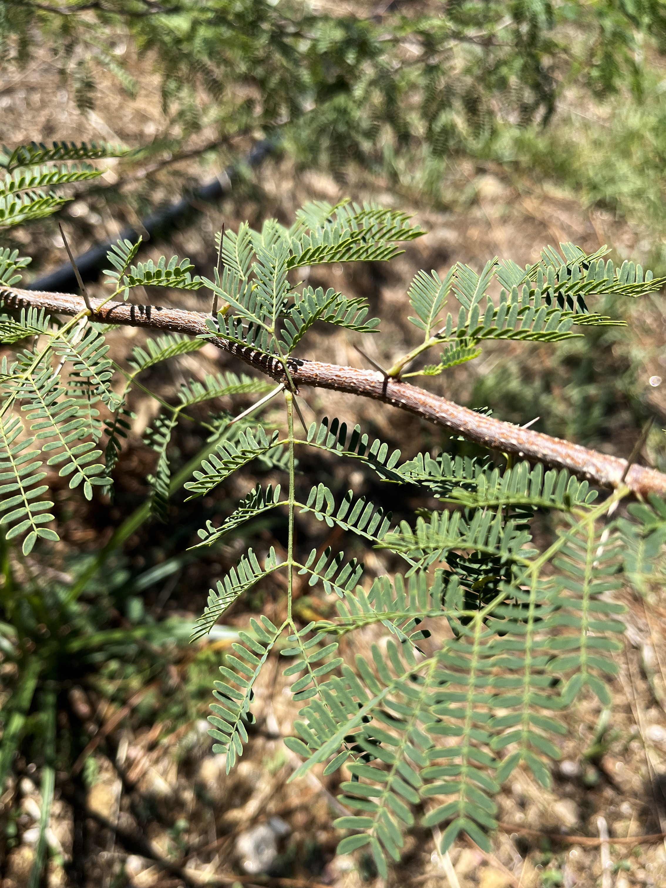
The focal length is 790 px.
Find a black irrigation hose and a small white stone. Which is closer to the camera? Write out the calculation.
Black irrigation hose: at (148, 224), depth: about 51.6 cm
Small white stone: at (257, 849), depth: about 40.2 cm
Depths: 40.2 < 51.6
Answer: small white stone
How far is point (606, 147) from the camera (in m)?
0.71
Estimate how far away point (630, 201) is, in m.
0.68
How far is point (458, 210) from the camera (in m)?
0.66
